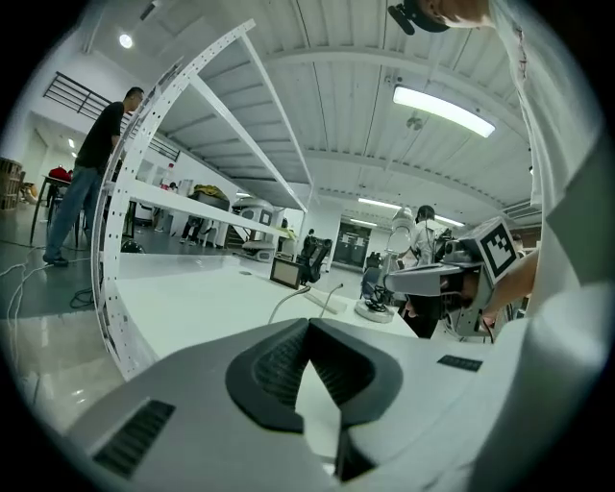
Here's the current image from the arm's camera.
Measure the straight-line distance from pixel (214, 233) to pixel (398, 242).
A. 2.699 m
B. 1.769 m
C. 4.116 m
C
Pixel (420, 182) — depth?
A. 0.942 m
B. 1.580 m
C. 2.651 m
C
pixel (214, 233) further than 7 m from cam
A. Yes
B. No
B
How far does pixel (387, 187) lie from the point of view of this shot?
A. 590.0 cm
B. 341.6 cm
B
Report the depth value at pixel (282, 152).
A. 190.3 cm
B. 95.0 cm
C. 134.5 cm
C
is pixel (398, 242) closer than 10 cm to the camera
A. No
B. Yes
A
